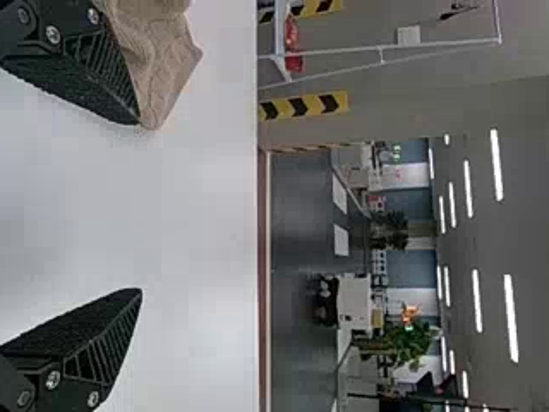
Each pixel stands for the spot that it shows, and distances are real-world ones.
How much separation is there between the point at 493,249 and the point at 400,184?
798.0cm

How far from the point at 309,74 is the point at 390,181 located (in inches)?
500.12

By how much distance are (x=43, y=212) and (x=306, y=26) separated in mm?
2398

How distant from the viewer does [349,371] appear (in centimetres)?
705.0

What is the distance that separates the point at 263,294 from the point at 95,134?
110.27 inches

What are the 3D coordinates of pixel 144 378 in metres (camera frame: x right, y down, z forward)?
(-0.121, 0.161, 0.349)

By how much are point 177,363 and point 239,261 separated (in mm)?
185

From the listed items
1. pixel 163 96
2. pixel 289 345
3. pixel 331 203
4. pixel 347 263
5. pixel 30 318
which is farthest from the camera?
pixel 347 263

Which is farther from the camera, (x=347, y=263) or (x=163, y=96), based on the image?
(x=347, y=263)

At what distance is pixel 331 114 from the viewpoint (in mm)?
2345

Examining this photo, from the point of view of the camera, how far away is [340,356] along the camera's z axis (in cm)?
673.1

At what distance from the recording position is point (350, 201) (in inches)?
386.04

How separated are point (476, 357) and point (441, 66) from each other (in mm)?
8026

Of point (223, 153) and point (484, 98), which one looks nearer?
point (223, 153)

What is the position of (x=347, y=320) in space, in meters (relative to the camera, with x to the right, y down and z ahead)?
(0.952, 1.488, 4.839)

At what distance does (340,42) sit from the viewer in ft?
7.40

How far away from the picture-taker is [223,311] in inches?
19.61

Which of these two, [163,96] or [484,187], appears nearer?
[163,96]

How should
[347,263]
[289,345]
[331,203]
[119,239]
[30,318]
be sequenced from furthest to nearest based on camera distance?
[347,263], [331,203], [289,345], [119,239], [30,318]

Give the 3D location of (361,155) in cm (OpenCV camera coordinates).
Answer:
(170.9, -99.8, 730.2)

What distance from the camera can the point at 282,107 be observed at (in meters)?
2.31

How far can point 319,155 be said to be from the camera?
5.86 meters

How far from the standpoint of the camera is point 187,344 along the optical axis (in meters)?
0.42
